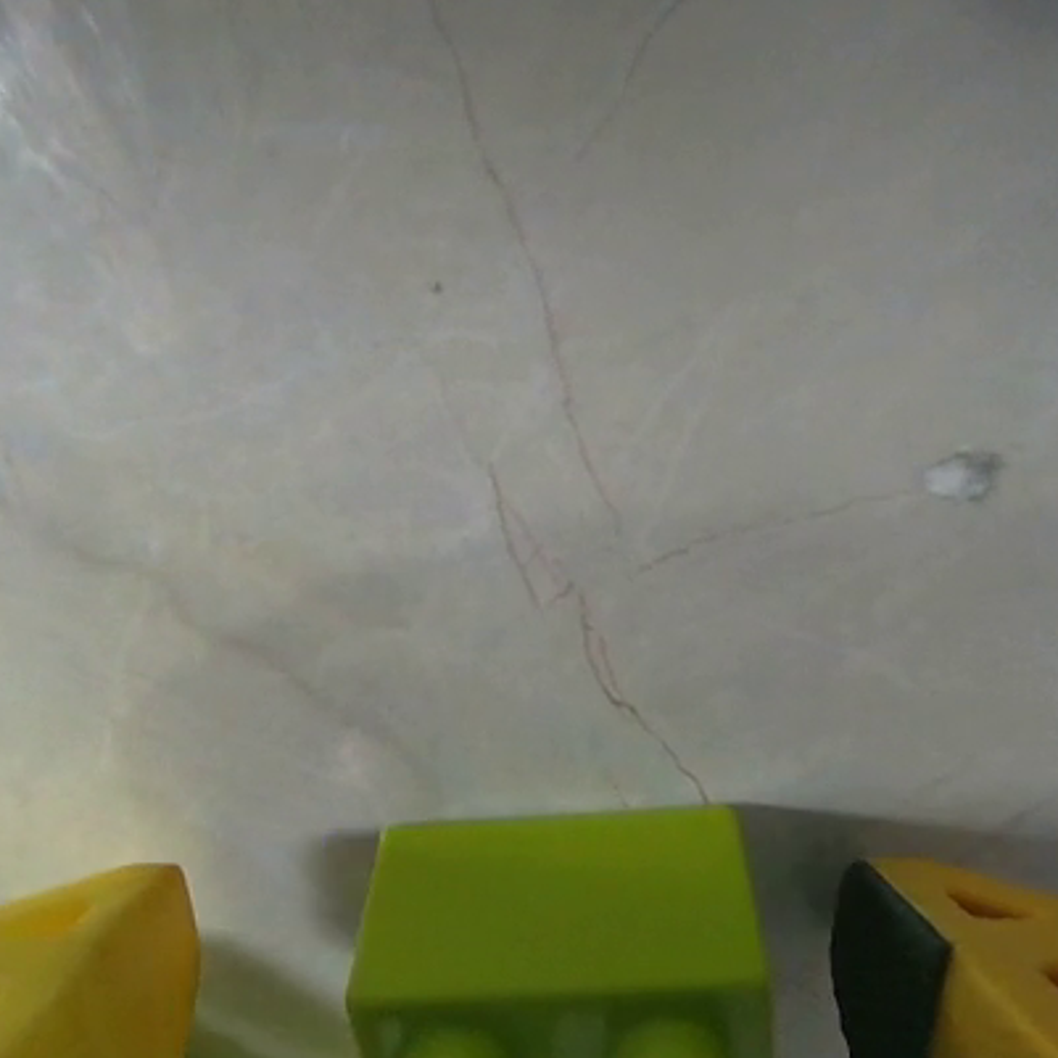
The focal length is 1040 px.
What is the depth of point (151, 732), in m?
0.091
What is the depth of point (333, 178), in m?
0.069
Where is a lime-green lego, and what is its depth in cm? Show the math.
Pixel: (560, 908)
Endpoints: (346, 991), (768, 981)
Apparent size = sqrt((768 - 346)^2 + (991 - 981)^2) = 422 px
Real size: about 3.1 cm
Distance from the camera = focal length * real size / apparent size = 1040 * 3.1 / 422 = 7.6 cm
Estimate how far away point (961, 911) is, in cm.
7.8
